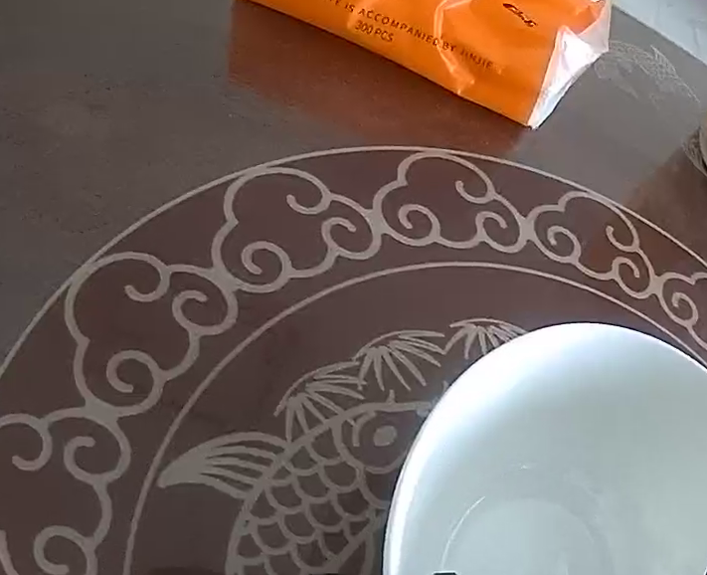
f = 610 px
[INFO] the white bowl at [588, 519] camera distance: 15.1 centimetres
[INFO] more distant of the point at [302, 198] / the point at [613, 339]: The point at [302, 198]
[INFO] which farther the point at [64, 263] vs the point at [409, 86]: The point at [409, 86]
